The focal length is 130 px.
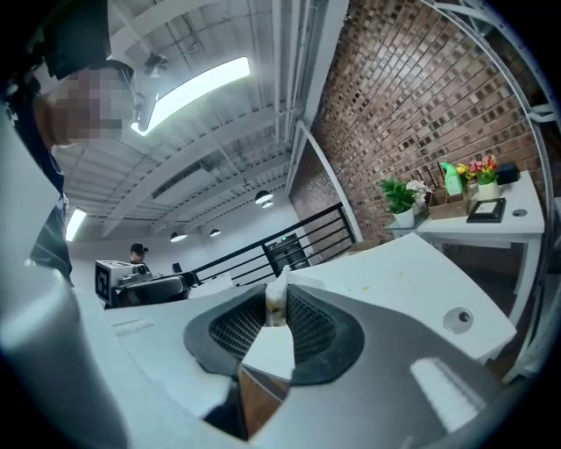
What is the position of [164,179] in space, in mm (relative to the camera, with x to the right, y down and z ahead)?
(-1895, -655, 1779)

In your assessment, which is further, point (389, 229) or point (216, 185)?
point (216, 185)

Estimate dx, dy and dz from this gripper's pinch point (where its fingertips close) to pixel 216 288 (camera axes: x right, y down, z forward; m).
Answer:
(-0.600, 0.657, 1.053)

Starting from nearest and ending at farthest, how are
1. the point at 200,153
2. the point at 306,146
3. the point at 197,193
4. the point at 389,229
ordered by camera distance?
the point at 389,229
the point at 200,153
the point at 306,146
the point at 197,193

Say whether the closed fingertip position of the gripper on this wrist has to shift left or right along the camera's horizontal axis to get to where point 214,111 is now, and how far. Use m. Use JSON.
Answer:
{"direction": "left", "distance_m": 0.916}

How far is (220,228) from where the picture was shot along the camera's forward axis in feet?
14.797

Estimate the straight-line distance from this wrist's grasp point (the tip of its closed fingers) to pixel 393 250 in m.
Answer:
0.625

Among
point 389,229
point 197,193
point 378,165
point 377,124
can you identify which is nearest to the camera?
point 389,229

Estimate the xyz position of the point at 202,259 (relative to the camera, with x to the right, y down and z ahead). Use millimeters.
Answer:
(-2678, 1472, 4250)

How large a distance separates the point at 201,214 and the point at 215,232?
2.787ft

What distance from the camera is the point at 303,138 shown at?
240.9 cm

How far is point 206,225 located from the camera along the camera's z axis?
177.52 inches

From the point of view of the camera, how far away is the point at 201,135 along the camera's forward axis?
1.836 m

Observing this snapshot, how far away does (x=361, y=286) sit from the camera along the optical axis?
14.97 inches

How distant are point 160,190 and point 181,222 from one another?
250.4 cm

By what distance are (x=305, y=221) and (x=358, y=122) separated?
1515 mm

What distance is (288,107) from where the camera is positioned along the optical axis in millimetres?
1605

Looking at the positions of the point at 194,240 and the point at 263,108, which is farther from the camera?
the point at 194,240

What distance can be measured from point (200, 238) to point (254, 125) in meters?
4.185

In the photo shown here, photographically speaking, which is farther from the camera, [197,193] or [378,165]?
[197,193]

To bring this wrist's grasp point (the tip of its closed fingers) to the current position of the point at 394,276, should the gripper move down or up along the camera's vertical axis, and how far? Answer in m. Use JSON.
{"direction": "down", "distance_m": 0.137}

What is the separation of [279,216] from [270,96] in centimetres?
364.3

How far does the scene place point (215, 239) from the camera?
4434 millimetres

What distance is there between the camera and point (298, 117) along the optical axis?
205.9cm

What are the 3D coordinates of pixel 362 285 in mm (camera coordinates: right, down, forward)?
(297, 233, 380)

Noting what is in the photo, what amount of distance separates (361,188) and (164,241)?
5.964 meters

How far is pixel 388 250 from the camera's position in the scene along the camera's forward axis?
47.6cm
